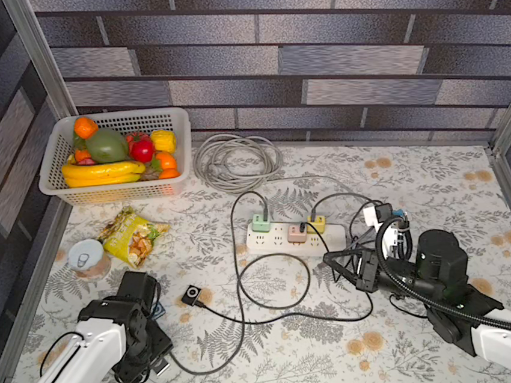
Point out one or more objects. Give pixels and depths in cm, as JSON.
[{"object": "pink charger plug", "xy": [296, 237], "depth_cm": 98.7}, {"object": "yellow charger plug", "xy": [320, 222], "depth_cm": 98.3}, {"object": "green charger plug", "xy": [259, 225], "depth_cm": 98.9}, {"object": "orange plastic tangerine", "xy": [85, 127], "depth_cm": 110.4}, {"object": "white plastic fruit basket", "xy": [177, 121], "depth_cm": 118.0}, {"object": "yellow corn chips bag", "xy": [126, 235], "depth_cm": 99.3}]
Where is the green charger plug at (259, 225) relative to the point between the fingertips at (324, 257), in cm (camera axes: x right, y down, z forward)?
-12.0, -3.5, 21.8
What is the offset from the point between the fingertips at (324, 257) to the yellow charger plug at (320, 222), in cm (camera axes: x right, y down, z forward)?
1.7, -4.2, 21.2
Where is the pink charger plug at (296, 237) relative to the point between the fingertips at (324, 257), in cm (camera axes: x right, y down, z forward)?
-3.6, -0.8, 21.5
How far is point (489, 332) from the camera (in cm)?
57.0
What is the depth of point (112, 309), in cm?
62.9
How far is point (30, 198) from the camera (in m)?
1.021
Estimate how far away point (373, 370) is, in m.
0.848
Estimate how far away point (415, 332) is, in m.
0.899
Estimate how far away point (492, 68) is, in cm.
109.3
